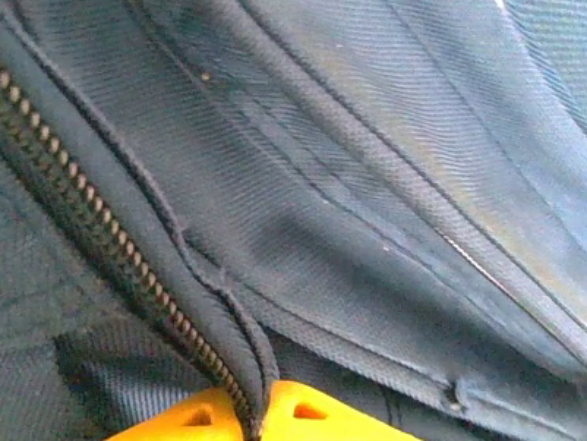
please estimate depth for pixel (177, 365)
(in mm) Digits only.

89

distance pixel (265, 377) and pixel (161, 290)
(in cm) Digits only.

2.2

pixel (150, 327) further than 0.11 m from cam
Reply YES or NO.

NO.

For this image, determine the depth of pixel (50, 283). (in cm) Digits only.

7.9

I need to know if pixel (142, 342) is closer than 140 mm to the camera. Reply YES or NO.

YES.

